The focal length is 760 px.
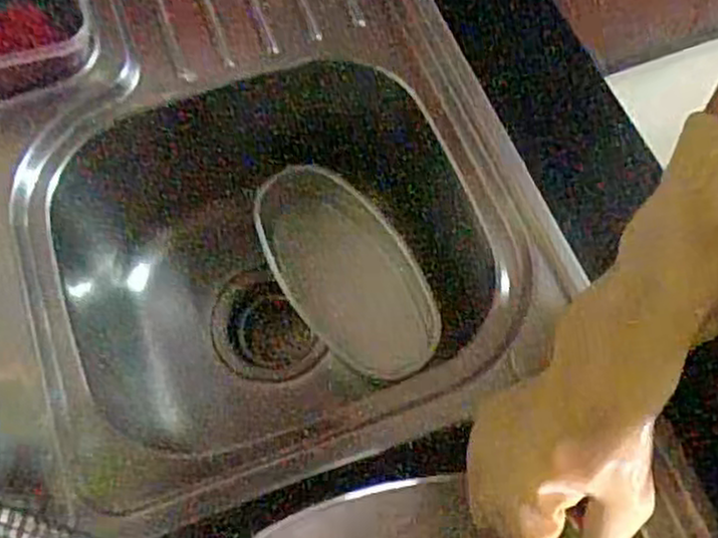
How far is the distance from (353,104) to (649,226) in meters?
0.308

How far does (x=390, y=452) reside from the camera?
1.585ft

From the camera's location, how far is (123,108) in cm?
62.0

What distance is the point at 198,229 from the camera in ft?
2.301

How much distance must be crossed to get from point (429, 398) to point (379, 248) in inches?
8.77

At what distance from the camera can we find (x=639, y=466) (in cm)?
39.2

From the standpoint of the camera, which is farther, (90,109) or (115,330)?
(115,330)

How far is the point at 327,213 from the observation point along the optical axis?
694 mm

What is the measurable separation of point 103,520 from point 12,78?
1.129 feet

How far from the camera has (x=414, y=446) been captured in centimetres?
48.3

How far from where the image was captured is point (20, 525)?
230 millimetres

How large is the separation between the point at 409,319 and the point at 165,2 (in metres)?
0.349

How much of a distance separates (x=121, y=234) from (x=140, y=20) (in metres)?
0.185

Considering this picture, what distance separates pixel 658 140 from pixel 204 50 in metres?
1.165

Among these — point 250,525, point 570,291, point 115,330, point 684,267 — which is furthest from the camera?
point 115,330

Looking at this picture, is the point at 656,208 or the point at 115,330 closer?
the point at 656,208

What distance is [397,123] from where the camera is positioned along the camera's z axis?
646 millimetres

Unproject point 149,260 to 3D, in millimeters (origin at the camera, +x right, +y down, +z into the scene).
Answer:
(-192, -8, 688)

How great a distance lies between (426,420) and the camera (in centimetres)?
48.9

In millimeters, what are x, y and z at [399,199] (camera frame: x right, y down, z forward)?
(36, -63, 682)

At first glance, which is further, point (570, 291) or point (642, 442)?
point (570, 291)

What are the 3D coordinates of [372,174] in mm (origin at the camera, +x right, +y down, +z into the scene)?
(12, -85, 679)

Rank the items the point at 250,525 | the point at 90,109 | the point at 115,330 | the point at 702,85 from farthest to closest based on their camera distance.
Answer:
1. the point at 702,85
2. the point at 115,330
3. the point at 90,109
4. the point at 250,525
